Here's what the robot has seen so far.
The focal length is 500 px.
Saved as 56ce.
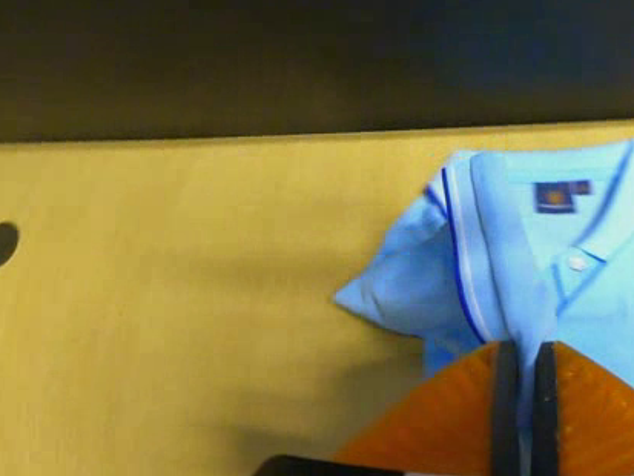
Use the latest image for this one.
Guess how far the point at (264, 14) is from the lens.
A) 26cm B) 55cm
A) 26cm
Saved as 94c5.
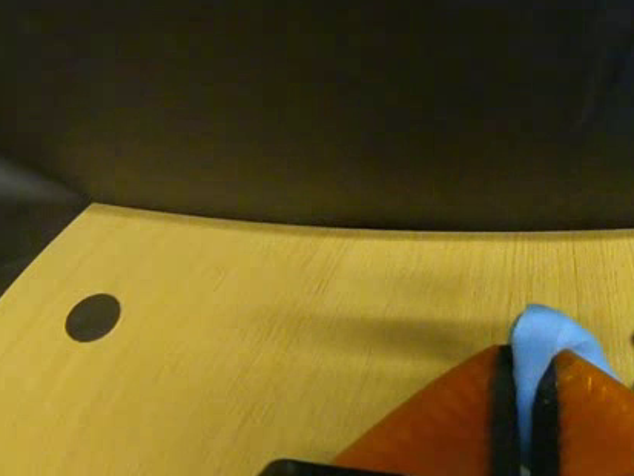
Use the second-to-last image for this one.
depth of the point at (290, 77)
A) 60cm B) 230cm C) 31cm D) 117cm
C) 31cm
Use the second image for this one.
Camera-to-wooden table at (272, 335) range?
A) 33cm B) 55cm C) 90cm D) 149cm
A) 33cm
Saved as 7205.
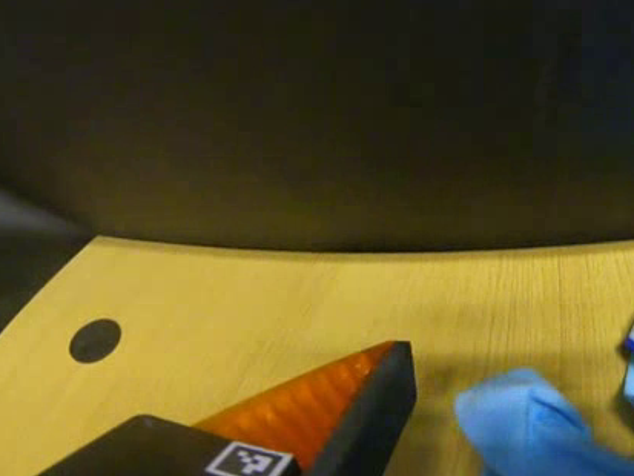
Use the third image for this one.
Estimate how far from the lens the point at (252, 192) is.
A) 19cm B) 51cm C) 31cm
C) 31cm
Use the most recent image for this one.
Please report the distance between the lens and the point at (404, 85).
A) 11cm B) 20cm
B) 20cm
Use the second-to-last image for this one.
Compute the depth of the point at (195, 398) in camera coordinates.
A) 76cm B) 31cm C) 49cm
B) 31cm
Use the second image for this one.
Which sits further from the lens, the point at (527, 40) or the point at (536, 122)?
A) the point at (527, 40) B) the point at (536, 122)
B) the point at (536, 122)
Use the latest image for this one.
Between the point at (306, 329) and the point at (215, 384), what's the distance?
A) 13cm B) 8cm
B) 8cm
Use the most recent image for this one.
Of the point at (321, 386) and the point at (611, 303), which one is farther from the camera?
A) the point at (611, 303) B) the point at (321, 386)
A) the point at (611, 303)
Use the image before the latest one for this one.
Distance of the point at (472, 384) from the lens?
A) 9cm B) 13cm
B) 13cm
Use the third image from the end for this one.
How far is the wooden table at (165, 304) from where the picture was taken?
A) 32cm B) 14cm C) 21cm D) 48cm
A) 32cm
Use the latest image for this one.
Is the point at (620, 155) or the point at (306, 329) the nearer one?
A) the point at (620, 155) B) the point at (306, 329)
A) the point at (620, 155)
